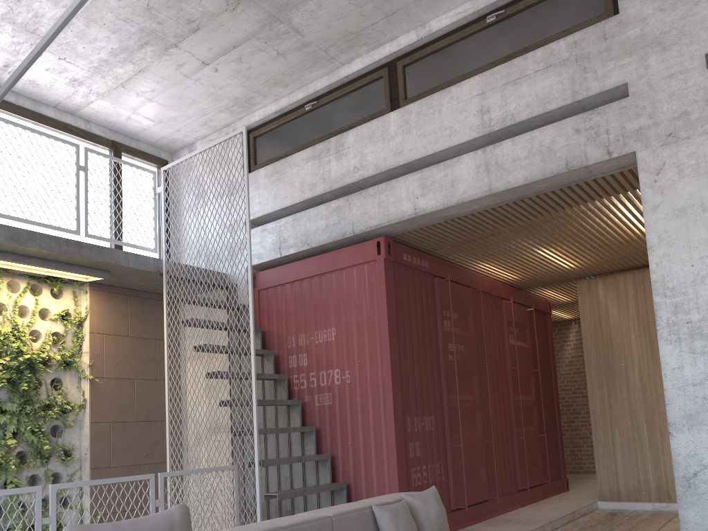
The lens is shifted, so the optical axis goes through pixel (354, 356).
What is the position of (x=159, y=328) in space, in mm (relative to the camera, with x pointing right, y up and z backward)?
(-2412, 348, -7513)

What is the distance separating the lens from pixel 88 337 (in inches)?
267

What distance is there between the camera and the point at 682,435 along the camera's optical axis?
14.2ft

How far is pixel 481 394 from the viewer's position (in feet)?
25.0

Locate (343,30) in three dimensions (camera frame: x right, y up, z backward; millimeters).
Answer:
(-104, 3177, -5906)

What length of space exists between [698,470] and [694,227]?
5.68 ft

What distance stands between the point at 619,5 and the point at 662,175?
57.3 inches

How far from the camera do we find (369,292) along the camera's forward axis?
245 inches

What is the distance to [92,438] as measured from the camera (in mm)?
6657

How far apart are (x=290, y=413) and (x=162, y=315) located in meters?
2.24

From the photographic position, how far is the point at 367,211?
616cm

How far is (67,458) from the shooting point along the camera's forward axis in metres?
6.43

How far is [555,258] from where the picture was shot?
761cm

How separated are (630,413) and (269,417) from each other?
192 inches

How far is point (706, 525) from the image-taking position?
4197 millimetres

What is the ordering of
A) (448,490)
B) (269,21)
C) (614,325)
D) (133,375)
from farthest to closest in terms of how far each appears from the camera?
(614,325) → (133,375) → (448,490) → (269,21)

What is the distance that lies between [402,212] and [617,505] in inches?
201

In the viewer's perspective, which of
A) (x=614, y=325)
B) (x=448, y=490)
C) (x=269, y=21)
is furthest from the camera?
(x=614, y=325)

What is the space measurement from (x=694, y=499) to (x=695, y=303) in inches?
54.5

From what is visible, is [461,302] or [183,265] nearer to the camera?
[183,265]

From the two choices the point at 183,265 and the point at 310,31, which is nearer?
the point at 310,31

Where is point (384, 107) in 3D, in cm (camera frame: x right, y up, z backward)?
(32, 256, -623)

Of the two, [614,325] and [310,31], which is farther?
[614,325]
